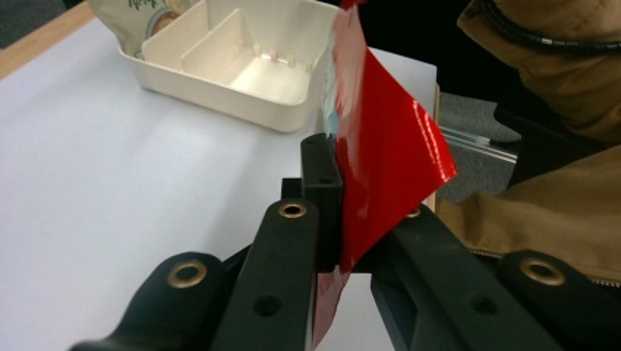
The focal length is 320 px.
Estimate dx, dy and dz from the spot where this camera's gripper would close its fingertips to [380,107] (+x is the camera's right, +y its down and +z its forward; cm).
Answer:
(1.2, -1.2, -3.2)

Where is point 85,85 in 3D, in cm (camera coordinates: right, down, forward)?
(-27.3, -11.0, 38.3)

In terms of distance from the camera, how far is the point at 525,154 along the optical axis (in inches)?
17.89

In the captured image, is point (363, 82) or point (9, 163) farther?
point (9, 163)

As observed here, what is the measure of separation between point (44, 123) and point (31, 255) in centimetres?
15.9

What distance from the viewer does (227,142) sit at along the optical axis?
0.351m

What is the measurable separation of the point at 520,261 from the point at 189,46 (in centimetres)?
43.6

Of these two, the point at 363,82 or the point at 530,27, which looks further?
the point at 530,27

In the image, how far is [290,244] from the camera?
67mm

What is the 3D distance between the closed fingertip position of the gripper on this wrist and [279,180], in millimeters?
223

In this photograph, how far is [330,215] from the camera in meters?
0.090

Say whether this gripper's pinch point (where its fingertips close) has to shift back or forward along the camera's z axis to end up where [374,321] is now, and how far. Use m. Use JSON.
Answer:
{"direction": "forward", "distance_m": 0.147}

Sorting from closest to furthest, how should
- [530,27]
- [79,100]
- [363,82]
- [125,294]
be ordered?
[363,82], [125,294], [530,27], [79,100]

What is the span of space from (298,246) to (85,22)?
1.953 feet

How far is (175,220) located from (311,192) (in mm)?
239

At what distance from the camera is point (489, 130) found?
144.0cm

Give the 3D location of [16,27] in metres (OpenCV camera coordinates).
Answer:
(-1.404, -0.712, 1.514)

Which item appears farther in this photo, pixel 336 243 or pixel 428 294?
pixel 336 243

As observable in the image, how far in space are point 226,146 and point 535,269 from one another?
319mm

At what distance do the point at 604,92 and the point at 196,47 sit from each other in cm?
42.7

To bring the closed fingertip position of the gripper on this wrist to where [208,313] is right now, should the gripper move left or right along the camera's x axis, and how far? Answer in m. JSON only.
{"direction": "left", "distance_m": 0.022}

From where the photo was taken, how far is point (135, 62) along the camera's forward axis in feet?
1.124

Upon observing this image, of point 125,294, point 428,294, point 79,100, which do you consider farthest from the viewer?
point 79,100

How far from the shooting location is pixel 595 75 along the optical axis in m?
0.312

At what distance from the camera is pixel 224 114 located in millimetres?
376

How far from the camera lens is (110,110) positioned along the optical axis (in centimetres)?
36.3

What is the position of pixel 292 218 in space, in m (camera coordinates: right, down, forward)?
(-0.004, 0.010, 0.076)
